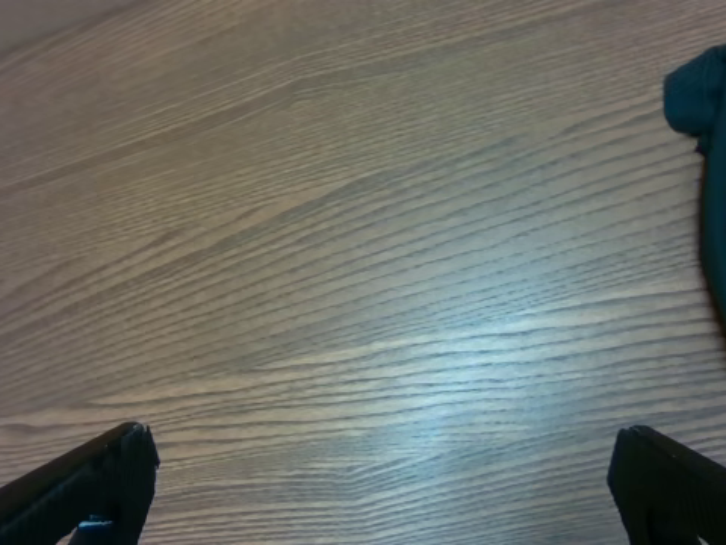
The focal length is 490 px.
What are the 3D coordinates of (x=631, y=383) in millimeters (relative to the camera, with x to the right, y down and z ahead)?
(152, 63, 271)

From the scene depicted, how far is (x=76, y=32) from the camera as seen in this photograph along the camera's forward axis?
0.49 meters

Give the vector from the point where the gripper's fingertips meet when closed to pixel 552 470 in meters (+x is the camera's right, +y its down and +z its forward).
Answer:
(0.103, 0.077, 0.176)

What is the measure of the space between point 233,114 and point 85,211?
0.15 metres

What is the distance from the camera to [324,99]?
0.39 meters

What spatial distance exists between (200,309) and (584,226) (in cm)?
27.2

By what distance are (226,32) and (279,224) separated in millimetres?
199

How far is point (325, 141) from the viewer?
374mm

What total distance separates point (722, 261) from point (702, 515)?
9.09 inches

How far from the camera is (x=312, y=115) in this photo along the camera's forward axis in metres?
0.39

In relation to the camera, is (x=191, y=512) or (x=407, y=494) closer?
(x=407, y=494)

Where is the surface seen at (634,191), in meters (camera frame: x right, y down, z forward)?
(0.170, -0.051, 0.298)

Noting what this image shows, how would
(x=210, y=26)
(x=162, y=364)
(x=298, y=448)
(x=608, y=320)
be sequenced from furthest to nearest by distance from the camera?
(x=210, y=26), (x=162, y=364), (x=298, y=448), (x=608, y=320)

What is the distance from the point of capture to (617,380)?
0.896 feet

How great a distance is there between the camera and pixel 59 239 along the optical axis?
42.6cm

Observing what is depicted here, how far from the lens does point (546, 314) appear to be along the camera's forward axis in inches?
11.58

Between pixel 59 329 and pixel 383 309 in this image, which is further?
pixel 59 329

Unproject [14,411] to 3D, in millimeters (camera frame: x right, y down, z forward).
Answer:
(-272, 108, 391)

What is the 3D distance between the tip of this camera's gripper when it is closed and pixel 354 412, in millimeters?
225

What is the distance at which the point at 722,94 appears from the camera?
0.28 metres

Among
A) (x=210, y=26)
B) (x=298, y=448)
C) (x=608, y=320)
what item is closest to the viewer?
(x=608, y=320)

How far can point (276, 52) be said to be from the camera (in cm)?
41.2

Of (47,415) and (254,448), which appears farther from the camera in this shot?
(47,415)

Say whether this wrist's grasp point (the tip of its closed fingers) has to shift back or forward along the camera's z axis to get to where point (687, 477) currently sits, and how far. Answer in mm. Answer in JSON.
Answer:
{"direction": "back", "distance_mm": 24}

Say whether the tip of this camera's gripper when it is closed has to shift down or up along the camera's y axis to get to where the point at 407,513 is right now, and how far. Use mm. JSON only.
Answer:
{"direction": "down", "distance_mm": 108}

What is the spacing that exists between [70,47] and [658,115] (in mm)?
528

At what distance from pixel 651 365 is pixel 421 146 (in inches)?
8.02
